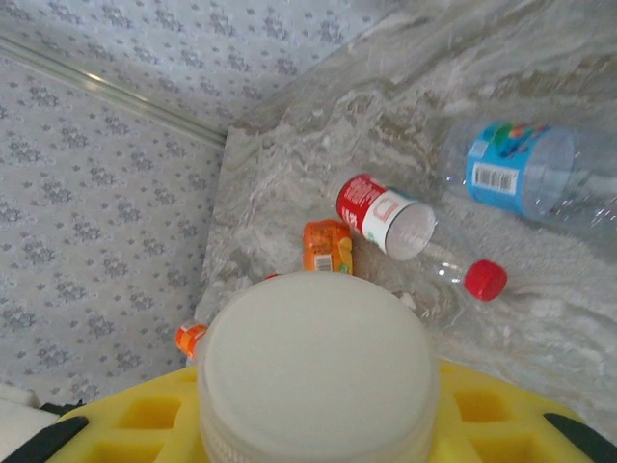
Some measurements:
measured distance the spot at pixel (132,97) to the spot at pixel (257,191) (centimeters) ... 36.4
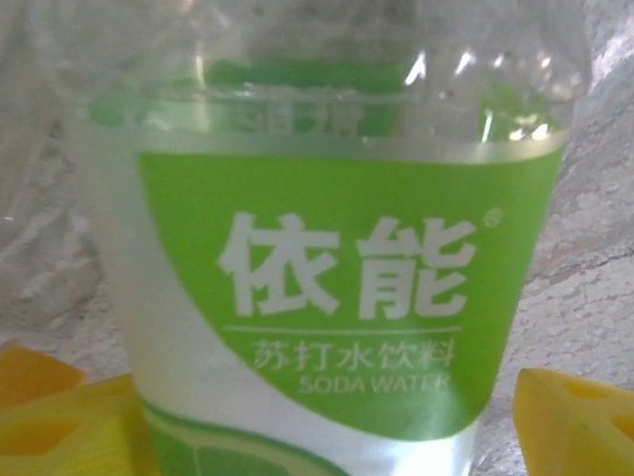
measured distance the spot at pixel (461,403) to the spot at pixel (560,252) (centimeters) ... 6.4
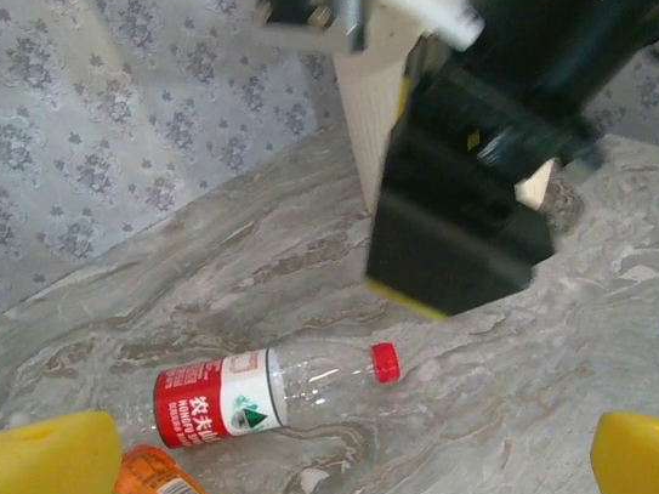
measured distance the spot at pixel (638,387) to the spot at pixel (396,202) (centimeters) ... 34.4
